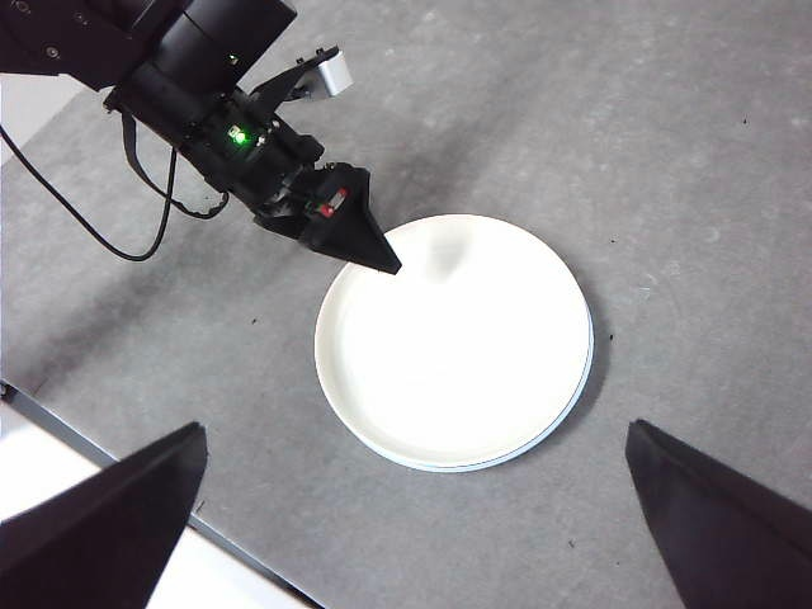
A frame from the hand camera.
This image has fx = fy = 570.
Euclidean distance to the white plate located at (x=453, y=340) from fingertips: 32 centimeters
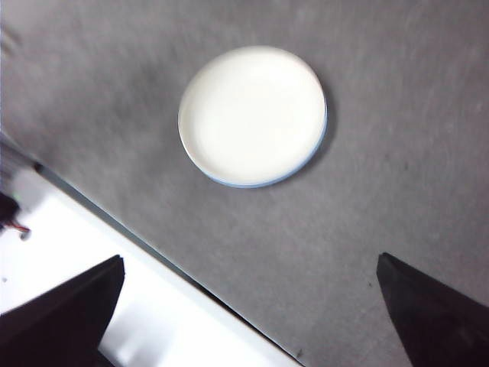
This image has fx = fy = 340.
Euclidean distance to the white plate located at (x=252, y=114) from fingertips: 39 centimeters
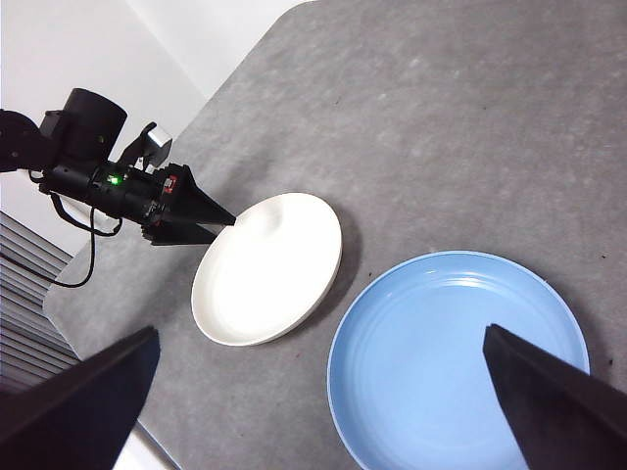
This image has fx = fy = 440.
Euclidean distance to the white plate located at (x=266, y=268) from fingertips: 40 centimeters
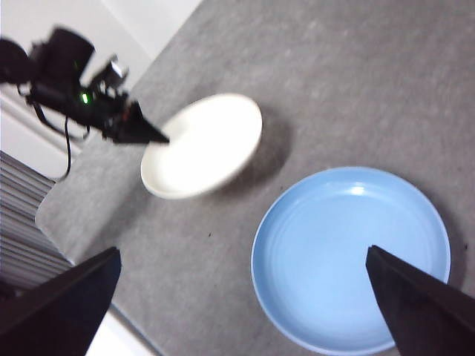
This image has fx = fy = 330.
Euclidean distance to the blue plate located at (x=349, y=256) from fingertips: 26 centimeters
